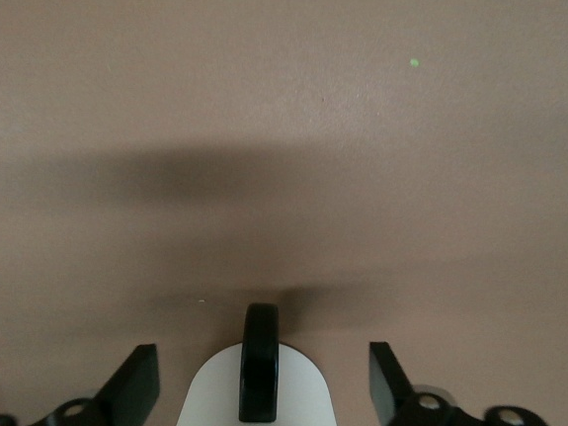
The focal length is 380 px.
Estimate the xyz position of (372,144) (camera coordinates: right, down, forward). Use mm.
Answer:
(48, -37, 207)

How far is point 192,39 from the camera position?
7.70 inches

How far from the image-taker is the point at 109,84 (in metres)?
0.20

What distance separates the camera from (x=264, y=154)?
20.8cm

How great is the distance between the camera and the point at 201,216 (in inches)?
8.42

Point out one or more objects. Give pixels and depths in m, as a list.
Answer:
- dark handle (260, 360): 0.165 m

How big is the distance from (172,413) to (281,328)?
0.09 m

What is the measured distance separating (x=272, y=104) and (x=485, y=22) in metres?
0.12

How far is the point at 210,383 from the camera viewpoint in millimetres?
202

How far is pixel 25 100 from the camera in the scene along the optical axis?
200 mm

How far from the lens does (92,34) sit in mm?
194

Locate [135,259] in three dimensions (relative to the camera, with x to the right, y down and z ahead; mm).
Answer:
(-84, 26, 218)

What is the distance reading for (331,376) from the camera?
23.4 centimetres

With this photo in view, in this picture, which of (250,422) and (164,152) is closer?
(250,422)

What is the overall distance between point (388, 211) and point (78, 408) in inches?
6.62

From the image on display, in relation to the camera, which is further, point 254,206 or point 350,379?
point 350,379

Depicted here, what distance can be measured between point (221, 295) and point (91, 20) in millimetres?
161

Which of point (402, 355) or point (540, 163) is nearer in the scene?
point (540, 163)
